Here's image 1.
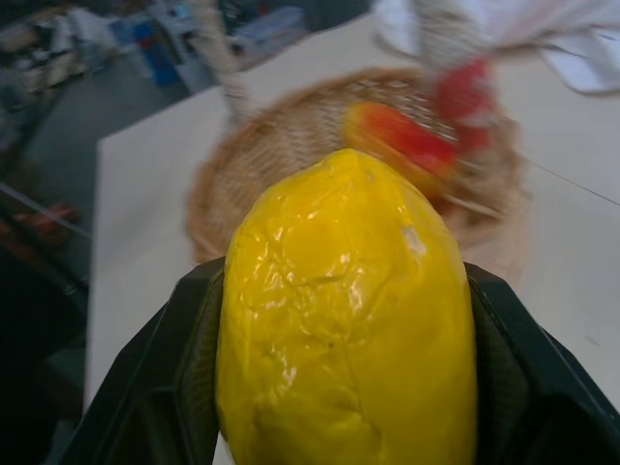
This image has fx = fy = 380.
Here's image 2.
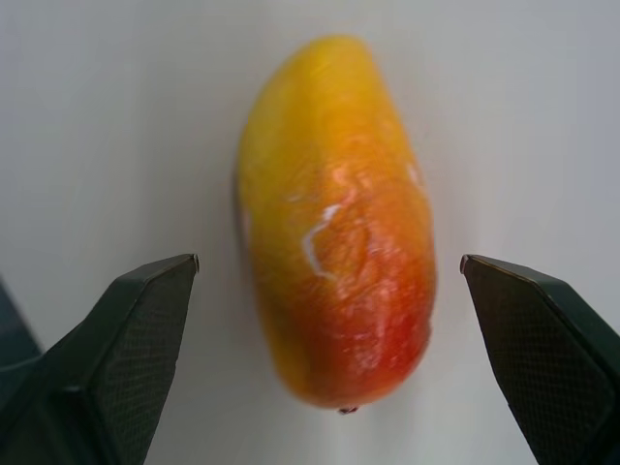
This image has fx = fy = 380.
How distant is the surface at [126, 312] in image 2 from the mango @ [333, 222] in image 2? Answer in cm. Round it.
Somewhere around 4 centimetres.
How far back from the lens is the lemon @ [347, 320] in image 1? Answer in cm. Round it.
I'd estimate 6 centimetres.
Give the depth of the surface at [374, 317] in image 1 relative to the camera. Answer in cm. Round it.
Approximately 6 centimetres.
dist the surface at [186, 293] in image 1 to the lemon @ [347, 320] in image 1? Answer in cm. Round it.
Roughly 3 centimetres.
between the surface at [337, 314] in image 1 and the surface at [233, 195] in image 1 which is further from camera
It would be the surface at [233, 195] in image 1.
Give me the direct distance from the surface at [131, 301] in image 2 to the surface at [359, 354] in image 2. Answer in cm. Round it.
Best guess: 5 centimetres.
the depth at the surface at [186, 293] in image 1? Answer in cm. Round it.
That's 7 centimetres.
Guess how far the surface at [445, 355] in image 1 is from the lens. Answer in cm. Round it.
Its depth is about 6 centimetres.
